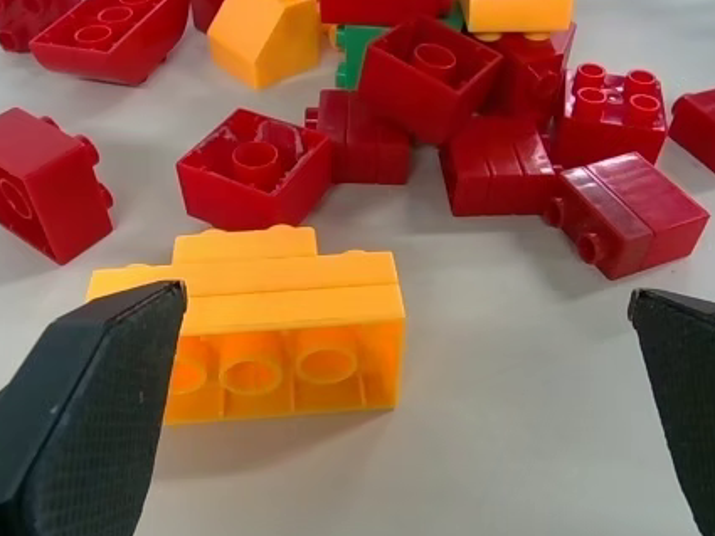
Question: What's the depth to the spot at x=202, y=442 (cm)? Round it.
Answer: 14

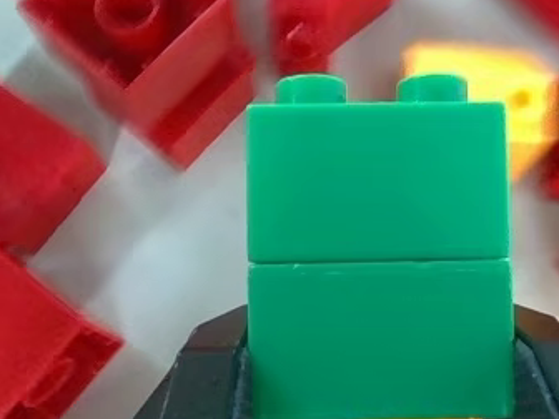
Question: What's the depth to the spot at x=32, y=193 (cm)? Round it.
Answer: 15

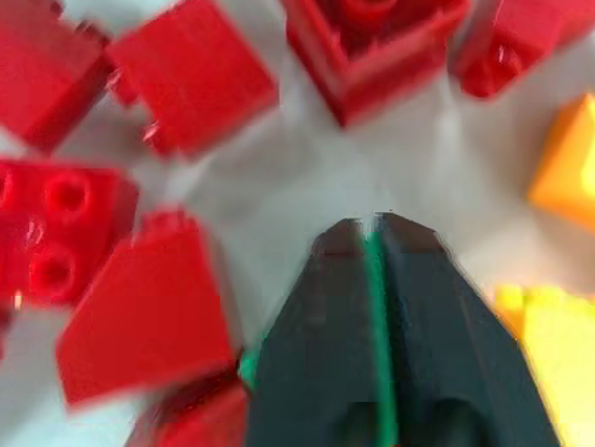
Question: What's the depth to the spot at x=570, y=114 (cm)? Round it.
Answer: 12

